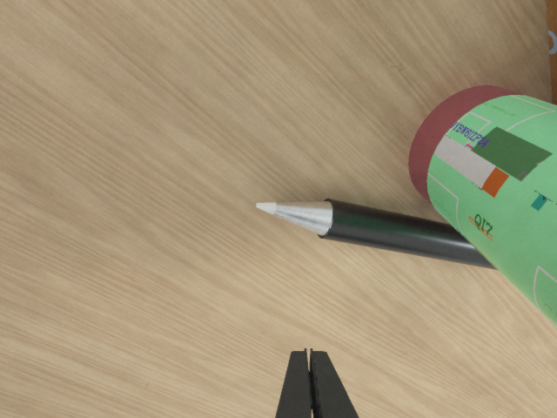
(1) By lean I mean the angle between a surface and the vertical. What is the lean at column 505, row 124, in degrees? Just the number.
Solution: 0
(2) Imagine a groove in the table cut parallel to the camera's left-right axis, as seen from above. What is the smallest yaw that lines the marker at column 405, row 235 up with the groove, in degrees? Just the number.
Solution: 17
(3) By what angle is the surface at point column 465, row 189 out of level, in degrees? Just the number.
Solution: 90
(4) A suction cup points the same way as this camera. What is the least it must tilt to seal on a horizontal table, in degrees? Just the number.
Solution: 31
